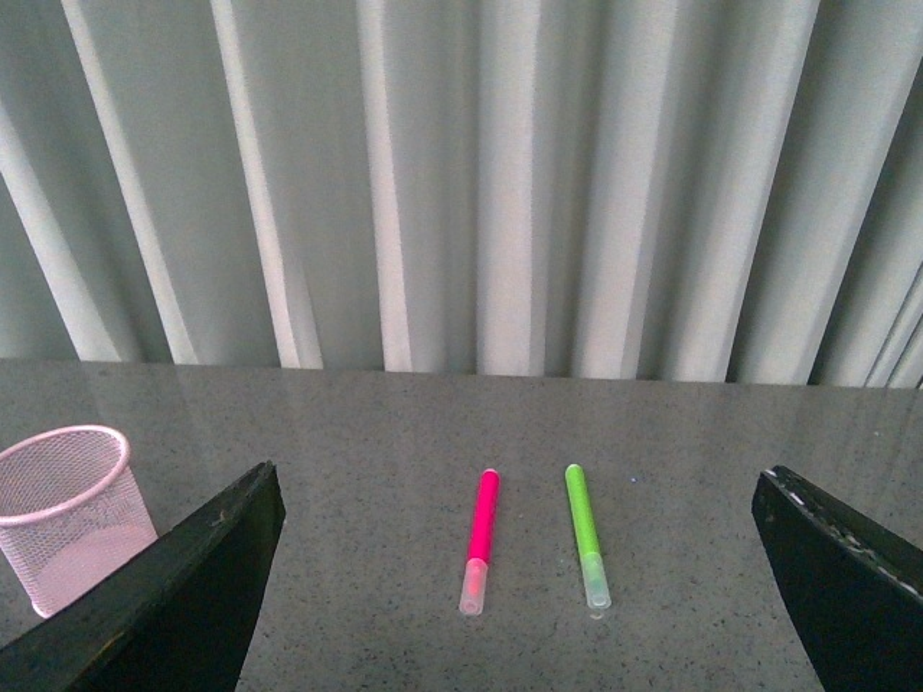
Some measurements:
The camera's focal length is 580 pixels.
[request] What distance along the pointing axis separates the jaws from the green marker? Tell me briefly.
[reply] 9.1 inches more.
[request] Q: lateral offset of the green marker from the end effector's fingertips. Tell me briefly.
[reply] Around 3.3 inches right.
[request] Depth estimate for the pink pen, please. Tell me briefly.
[reply] Close to 17.7 inches.
